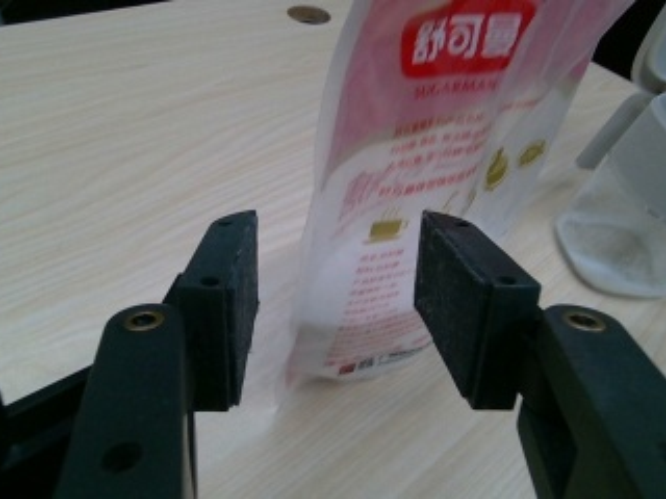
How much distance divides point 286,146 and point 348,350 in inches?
7.93

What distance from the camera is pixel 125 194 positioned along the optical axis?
28.6 centimetres

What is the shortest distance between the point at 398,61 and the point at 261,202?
0.199 m

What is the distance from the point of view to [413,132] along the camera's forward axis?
132 mm

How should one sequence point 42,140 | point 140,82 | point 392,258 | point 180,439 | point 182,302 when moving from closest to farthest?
point 180,439 < point 182,302 < point 392,258 < point 42,140 < point 140,82

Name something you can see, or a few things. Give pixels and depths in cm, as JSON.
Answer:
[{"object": "jar", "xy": [660, 196], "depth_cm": 24.6}, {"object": "pouch", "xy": [421, 156], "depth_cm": 13.9}]

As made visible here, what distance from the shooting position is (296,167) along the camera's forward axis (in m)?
0.331

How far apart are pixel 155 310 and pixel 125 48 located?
0.409 metres

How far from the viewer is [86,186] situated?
285mm

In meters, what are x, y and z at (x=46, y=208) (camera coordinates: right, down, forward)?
(-0.176, -0.025, 0.267)

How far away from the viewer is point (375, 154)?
5.20 inches

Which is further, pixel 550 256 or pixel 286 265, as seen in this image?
pixel 550 256

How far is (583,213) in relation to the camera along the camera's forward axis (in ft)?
0.985

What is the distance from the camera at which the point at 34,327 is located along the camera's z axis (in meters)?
0.219

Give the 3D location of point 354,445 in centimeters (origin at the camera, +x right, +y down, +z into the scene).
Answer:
(1.0, 9.2, 21.1)

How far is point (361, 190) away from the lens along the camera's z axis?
0.139m

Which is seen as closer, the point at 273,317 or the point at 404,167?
the point at 404,167
